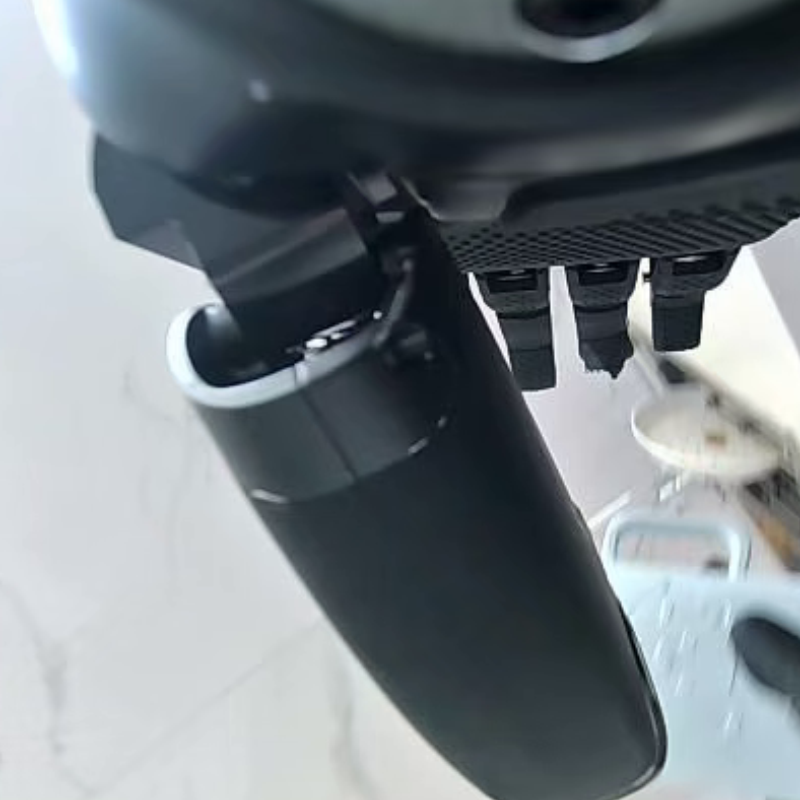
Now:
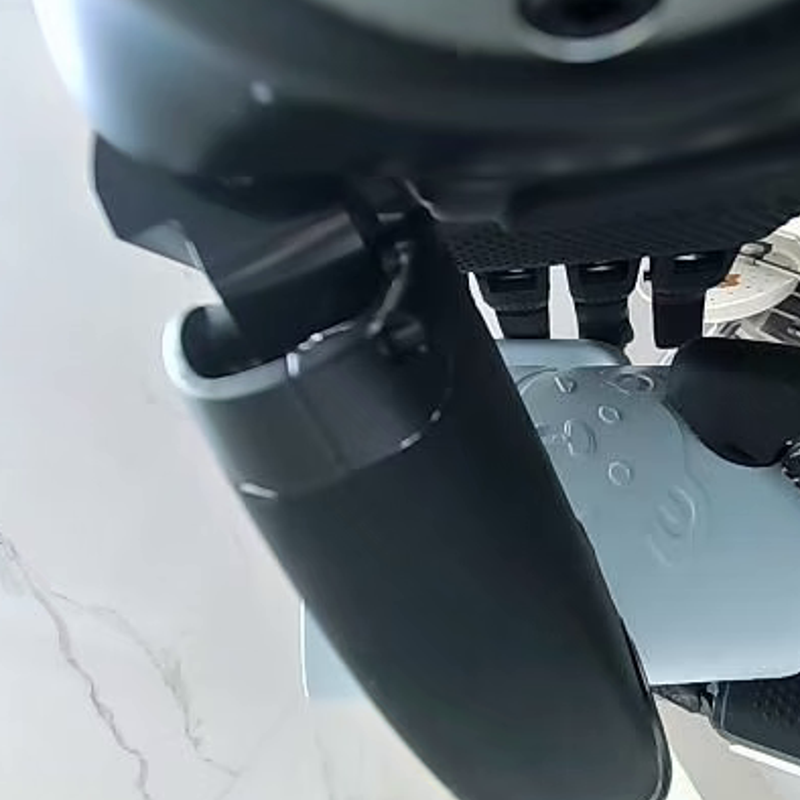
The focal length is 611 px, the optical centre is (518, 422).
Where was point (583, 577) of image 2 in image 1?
on the gripper
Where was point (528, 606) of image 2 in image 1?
on the gripper
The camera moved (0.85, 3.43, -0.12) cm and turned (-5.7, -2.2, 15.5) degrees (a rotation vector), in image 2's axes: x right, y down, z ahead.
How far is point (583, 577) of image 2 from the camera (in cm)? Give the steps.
In image 1: it moves with the camera, so can't triangulate
Depth by eye ~ 8.2 cm
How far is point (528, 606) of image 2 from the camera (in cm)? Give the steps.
In image 1: it moves with the camera, so can't triangulate
Depth by eye ~ 7.8 cm
